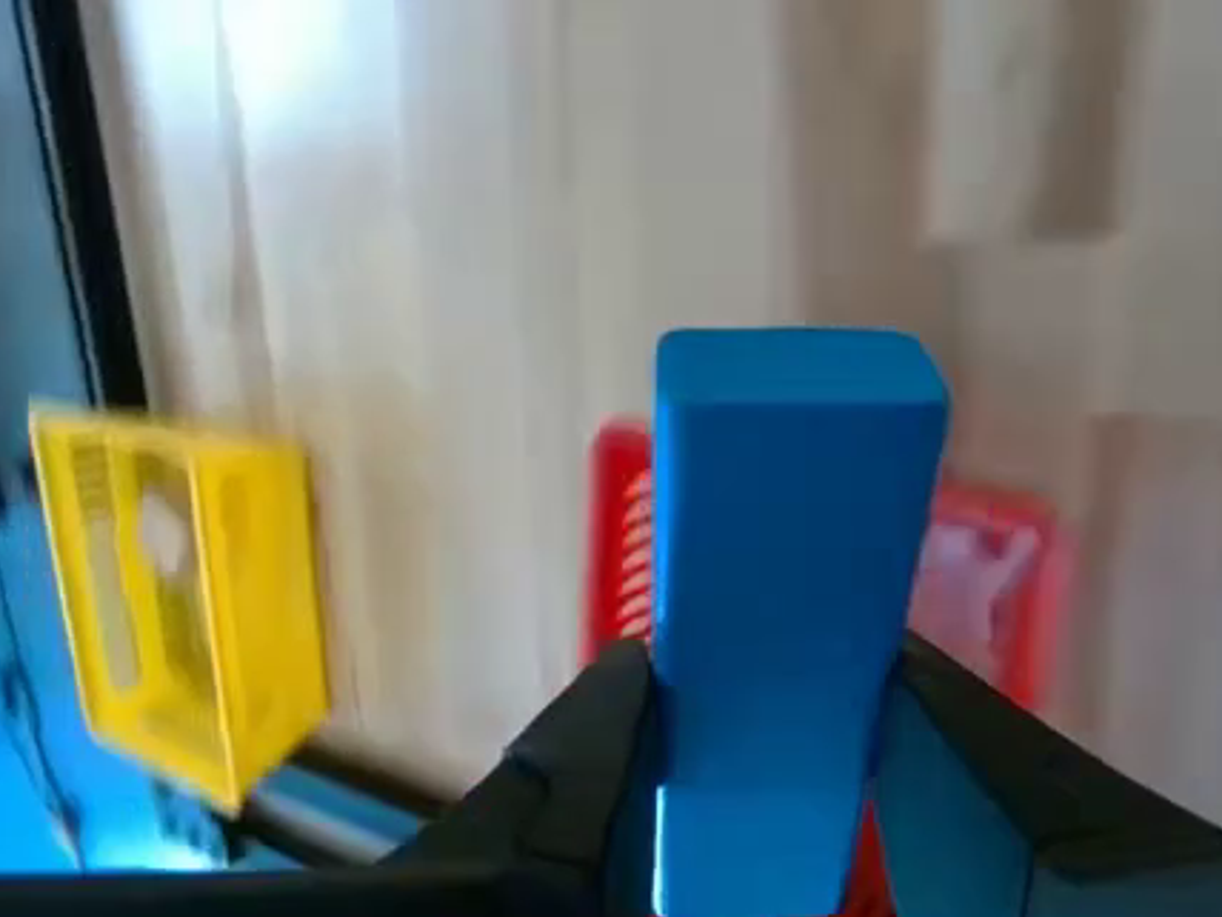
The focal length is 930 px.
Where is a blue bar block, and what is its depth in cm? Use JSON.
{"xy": [798, 409], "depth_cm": 7.6}
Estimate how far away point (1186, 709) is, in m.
0.225
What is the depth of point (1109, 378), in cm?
21.6
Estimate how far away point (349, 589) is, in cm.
37.6
